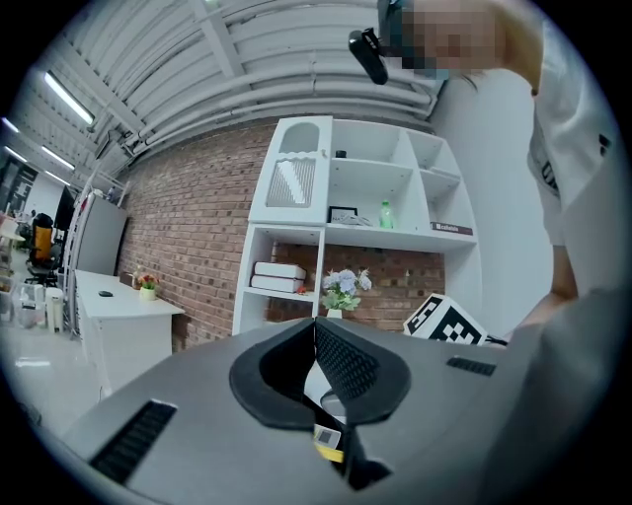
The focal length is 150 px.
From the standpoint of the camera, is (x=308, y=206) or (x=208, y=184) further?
(x=208, y=184)

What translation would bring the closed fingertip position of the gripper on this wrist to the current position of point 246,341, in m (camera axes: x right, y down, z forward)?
(-0.045, 0.000, -0.039)

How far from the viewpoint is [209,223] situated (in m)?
0.94

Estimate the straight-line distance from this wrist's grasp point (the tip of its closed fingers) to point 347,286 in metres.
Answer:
0.41

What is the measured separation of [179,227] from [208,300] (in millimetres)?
674

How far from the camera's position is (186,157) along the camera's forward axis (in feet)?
3.90

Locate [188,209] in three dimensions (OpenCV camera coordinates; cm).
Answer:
(-102.5, -30.8, 99.6)

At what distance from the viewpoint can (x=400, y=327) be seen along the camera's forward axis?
2.249 ft

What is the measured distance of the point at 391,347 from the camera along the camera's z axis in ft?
0.20

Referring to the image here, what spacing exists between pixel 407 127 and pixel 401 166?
0.98 meters

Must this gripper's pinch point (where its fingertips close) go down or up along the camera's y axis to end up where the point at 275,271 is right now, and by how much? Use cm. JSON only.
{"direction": "down", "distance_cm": 4.0}

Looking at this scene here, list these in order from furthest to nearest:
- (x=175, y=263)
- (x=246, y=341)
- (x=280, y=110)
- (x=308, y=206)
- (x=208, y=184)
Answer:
(x=280, y=110), (x=208, y=184), (x=175, y=263), (x=308, y=206), (x=246, y=341)

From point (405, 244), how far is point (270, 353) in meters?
0.71

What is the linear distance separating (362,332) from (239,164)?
53.29 inches

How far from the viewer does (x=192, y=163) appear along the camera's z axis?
114.0 centimetres

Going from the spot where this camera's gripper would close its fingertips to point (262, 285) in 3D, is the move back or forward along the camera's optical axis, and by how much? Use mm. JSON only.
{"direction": "forward", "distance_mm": 425}

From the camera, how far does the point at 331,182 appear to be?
75.8 cm

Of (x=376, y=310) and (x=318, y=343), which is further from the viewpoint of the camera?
(x=376, y=310)

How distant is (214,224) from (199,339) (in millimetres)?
800

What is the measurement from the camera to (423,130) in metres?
1.00

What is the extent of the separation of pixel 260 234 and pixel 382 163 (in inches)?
24.50

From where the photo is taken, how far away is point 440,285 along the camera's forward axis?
71.2 centimetres

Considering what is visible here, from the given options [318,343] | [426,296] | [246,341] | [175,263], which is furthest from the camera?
[175,263]

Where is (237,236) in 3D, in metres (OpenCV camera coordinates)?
(-0.481, -0.068, 0.891)

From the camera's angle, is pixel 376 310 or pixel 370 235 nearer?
pixel 370 235

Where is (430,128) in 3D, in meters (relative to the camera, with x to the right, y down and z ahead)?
(1.167, -1.182, 1.014)

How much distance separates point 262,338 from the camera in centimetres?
7.5
